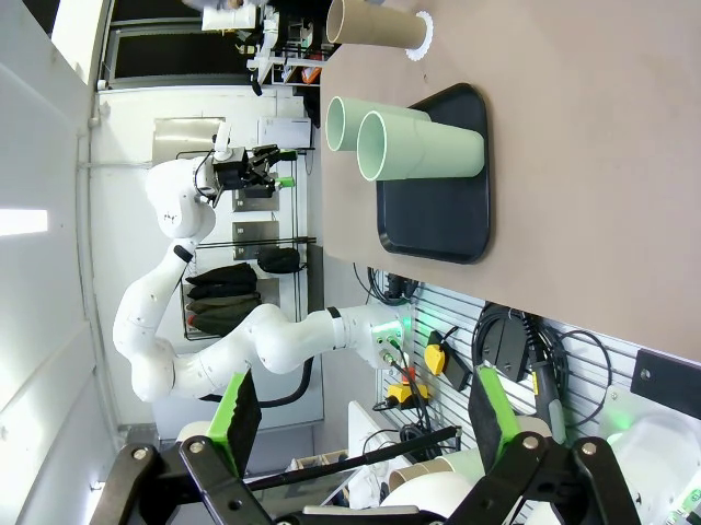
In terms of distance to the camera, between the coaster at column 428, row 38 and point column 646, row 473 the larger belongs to the coaster at column 428, row 38.
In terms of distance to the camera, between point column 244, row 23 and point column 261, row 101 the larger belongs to point column 261, row 101.
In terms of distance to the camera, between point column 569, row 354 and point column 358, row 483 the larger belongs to point column 358, row 483.
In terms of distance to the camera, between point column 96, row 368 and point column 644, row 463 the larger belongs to point column 96, row 368.
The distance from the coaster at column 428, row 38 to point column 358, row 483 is 130.7 cm.
